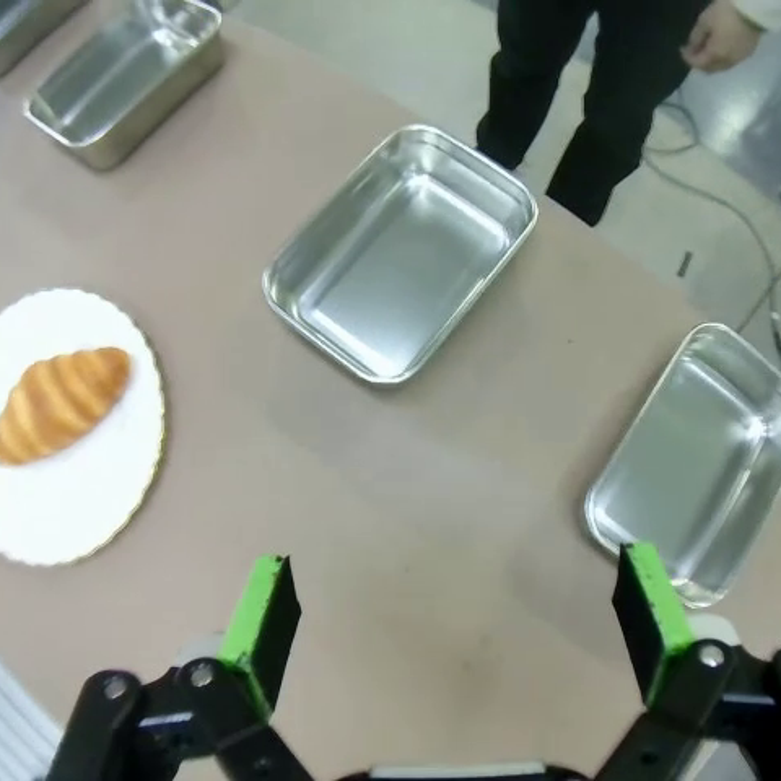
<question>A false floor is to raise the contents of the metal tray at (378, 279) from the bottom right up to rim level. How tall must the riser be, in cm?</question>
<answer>5.0</answer>
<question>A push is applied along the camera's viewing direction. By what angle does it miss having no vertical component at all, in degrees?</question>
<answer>78</answer>
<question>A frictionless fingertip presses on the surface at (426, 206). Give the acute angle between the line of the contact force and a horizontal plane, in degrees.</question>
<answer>87</answer>
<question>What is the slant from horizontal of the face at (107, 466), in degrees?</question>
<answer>10</answer>
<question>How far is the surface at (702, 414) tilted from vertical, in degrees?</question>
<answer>88</answer>
